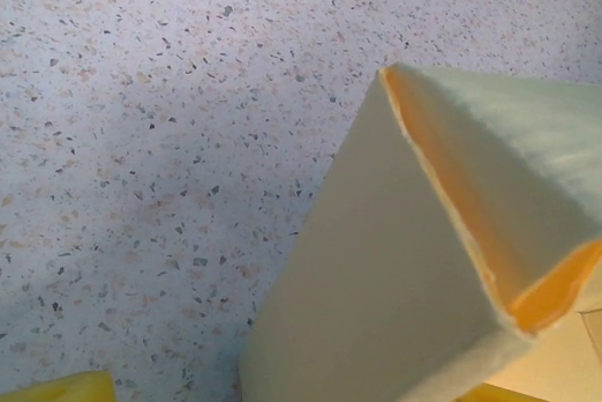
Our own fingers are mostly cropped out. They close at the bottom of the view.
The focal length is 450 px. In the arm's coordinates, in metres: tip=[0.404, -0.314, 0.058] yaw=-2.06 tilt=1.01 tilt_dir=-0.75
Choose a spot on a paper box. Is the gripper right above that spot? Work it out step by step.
Paper box: at (386, 303)
Where the gripper would land: (266, 396)
Gap right in the picture ≈ 0.002 m
Gap up in the picture ≈ 0.008 m
Picture right, in the arm's axes = (cos(yaw), sin(yaw)) = (cos(-2.06), sin(-2.06)) = (-0.470, -0.883)
Picture up, in the arm's axes = (-sin(yaw), cos(yaw)) = (0.883, -0.470)
Move = gap right × picture right + gap up × picture up = 0.002 × (-0.470, -0.883) + 0.008 × (0.883, -0.470) = (0.006, -0.006) m
New position = tip + move = (0.404, -0.314) + (0.006, -0.006) = (0.410, -0.320) m
Distance to move = √(0.006² + (-0.006)²) = 0.008 m
Lined up (within 0.02 m)? 0.008 < 0.02, so yes
